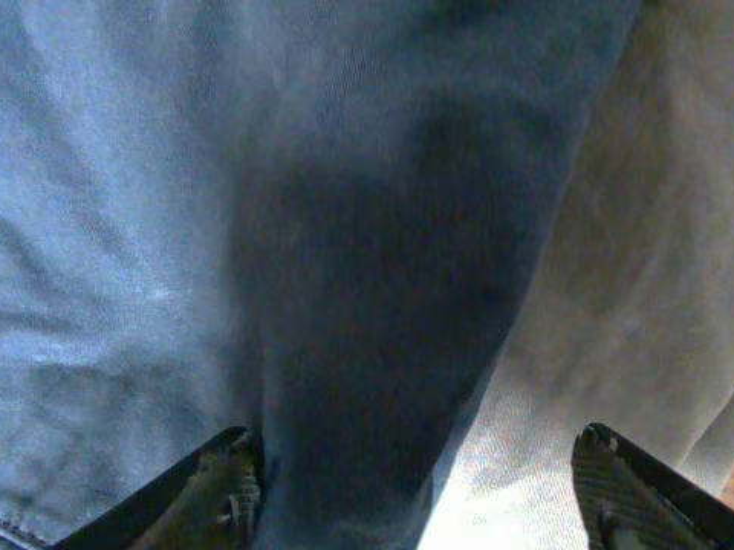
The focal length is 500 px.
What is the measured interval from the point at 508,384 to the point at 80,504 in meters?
0.101

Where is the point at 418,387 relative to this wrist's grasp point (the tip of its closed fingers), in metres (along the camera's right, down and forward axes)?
(0.002, -0.011, 0.007)

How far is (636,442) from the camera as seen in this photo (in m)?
0.110

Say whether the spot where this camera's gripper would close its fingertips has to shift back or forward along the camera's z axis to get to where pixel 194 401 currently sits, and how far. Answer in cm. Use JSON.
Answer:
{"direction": "forward", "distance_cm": 1.9}

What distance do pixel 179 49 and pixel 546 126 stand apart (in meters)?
0.073

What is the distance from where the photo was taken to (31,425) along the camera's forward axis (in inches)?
4.61

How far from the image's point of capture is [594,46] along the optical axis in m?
0.090

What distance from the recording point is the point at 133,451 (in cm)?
11.6

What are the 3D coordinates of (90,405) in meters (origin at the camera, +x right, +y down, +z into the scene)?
(-0.061, 0.029, 0.117)

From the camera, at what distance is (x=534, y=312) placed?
0.109m

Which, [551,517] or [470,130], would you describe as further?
[551,517]

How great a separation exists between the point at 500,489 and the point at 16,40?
140 mm

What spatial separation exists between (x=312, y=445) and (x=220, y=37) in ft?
0.270

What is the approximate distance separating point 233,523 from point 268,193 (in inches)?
2.39

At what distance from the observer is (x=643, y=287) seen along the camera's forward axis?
102 millimetres

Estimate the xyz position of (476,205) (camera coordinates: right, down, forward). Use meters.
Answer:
(0.021, -0.013, 0.094)

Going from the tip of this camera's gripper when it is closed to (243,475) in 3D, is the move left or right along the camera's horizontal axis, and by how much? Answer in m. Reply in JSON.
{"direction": "left", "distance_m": 0.031}

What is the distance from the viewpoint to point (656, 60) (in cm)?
9.2

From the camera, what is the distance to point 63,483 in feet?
0.385

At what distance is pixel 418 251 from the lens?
9.7cm

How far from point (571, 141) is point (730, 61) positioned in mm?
36

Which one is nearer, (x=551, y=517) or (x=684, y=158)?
(x=684, y=158)

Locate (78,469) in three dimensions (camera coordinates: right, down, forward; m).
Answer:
(-0.064, 0.044, 0.117)

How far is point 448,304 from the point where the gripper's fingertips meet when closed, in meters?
0.029
